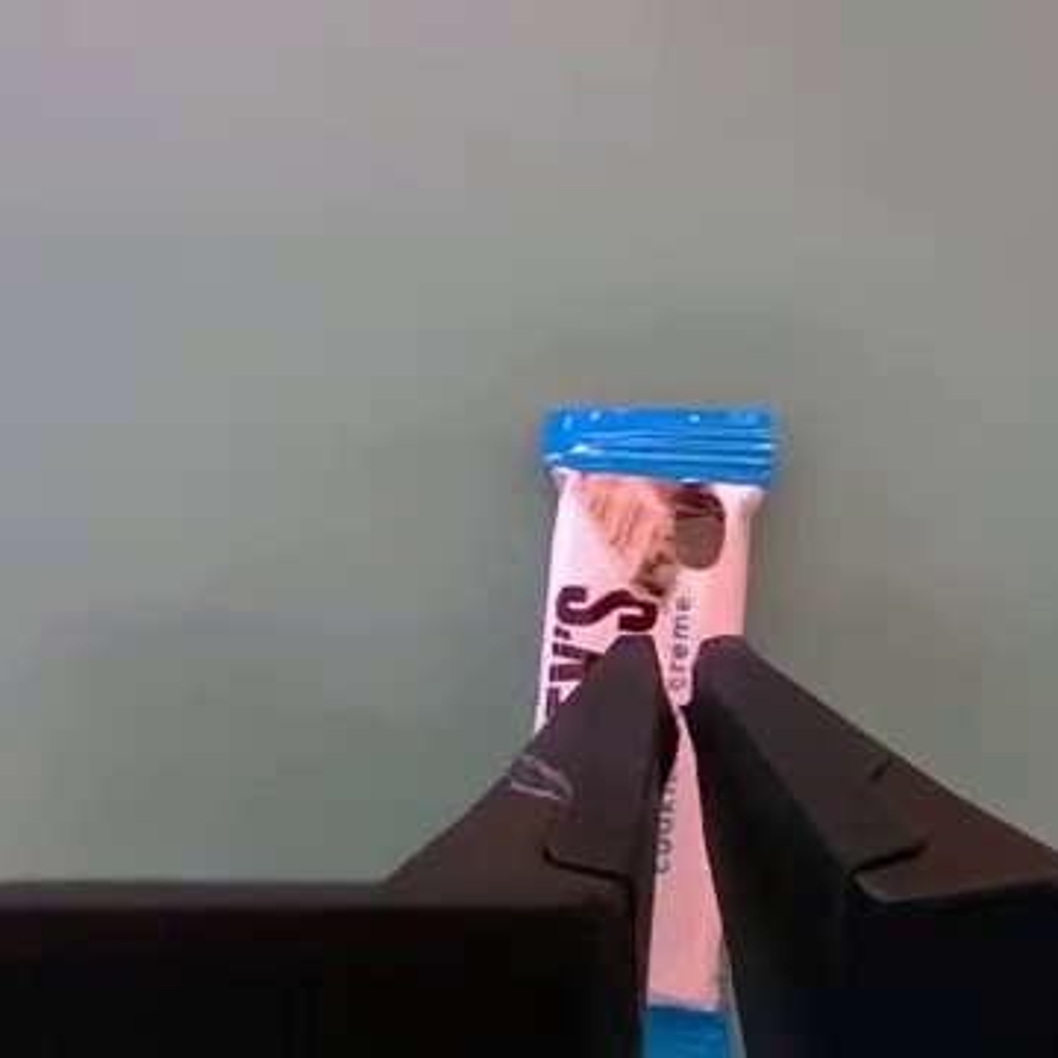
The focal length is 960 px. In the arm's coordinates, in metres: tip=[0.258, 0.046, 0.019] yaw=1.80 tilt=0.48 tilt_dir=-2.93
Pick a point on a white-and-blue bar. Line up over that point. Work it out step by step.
White-and-blue bar: at (659, 530)
Where the gripper would land: (668, 680)
Offset right in the image ≈ -0.002 m
Offset up in the image ≈ 0.021 m
Image right, in the arm's axes = (cos(yaw), sin(yaw)) = (cos(1.80), sin(1.80)) = (-0.227, 0.974)
Image up, in the arm's axes = (-sin(yaw), cos(yaw)) = (-0.974, -0.227)
Move = offset right × image right + offset up × image up = -0.002 × (-0.227, 0.974) + 0.021 × (-0.974, -0.227) = (-0.020, -0.007) m
New position = tip + move = (0.258, 0.046) + (-0.020, -0.007) = (0.238, 0.039) m
Length of the move = √((-0.020)² + (-0.007)²) = 0.021 m
Lined up to begin with (within 0.02 m)? 0.021 ≥ 0.02, so no
